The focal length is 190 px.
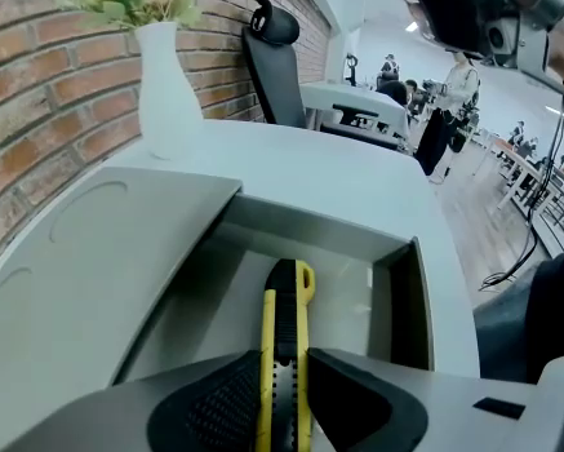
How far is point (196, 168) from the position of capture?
0.262m

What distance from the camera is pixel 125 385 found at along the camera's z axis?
4.3cm

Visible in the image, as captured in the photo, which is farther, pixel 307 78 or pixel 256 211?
pixel 307 78

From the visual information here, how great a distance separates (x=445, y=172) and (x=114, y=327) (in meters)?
3.582

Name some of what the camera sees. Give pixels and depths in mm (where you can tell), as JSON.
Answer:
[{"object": "open box", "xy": [414, 304]}, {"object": "knife", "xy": [282, 304], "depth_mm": 107}]

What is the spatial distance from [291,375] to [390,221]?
0.186 m

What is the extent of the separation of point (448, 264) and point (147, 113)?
16.32 inches

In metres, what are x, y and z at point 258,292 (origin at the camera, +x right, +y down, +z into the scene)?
(-0.018, 0.050, 0.140)

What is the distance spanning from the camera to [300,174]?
26.0cm

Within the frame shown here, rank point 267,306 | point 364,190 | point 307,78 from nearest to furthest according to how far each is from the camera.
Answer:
point 267,306, point 364,190, point 307,78

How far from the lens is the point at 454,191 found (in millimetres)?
2245

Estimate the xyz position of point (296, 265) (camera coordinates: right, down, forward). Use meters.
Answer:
(0.009, 0.025, 0.124)

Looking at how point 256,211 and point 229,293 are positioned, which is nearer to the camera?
point 229,293

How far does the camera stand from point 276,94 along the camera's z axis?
0.663 m

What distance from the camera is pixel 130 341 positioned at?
59mm

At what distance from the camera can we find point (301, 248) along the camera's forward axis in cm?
16.7

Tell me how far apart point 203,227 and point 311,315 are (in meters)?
0.092

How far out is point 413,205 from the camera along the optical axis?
234 millimetres
